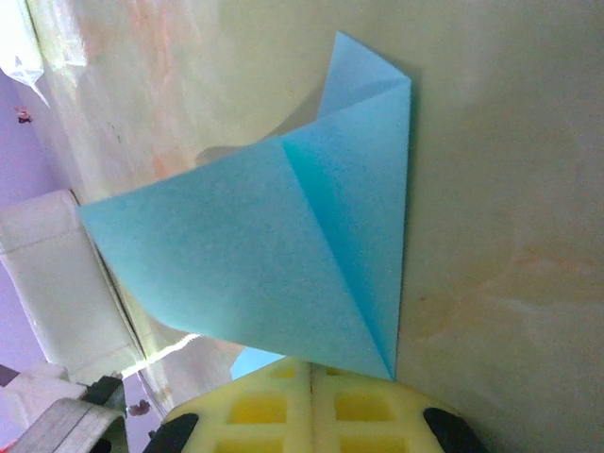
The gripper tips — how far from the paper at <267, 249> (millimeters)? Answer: 40 mm
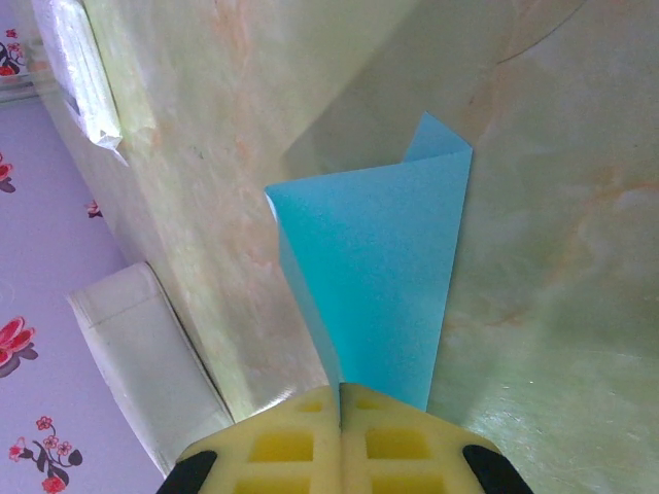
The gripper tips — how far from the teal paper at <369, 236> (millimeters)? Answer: 49 mm
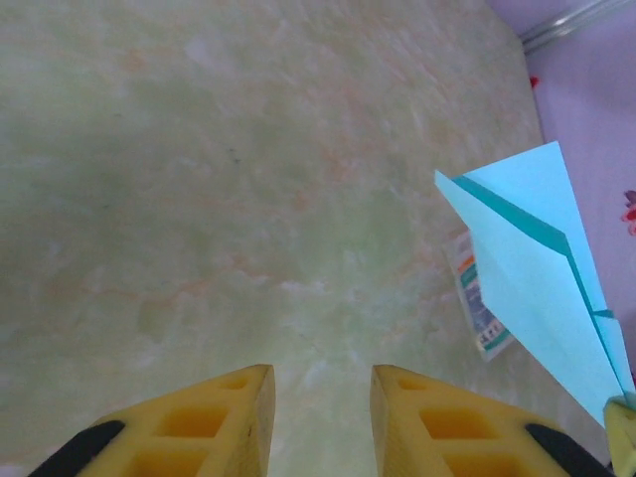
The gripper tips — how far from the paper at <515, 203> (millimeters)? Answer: 191 mm
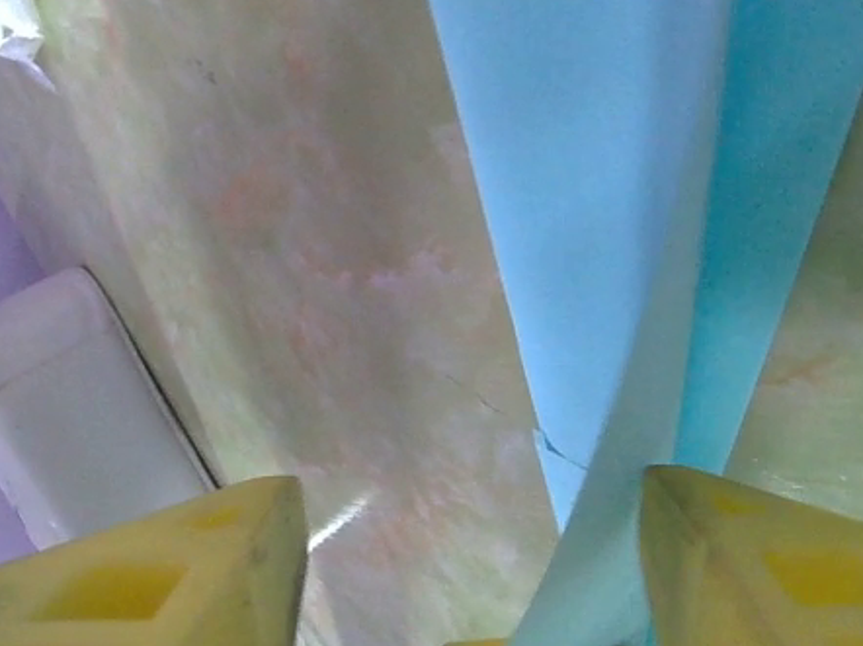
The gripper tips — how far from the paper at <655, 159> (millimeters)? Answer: 55 mm
